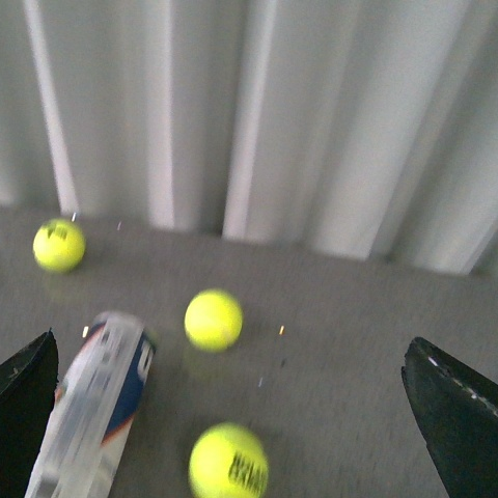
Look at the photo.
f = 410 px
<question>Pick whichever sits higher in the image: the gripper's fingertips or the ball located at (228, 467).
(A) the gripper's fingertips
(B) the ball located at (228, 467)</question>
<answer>A</answer>
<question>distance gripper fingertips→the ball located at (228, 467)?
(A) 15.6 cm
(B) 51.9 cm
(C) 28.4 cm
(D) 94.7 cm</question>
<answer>C</answer>
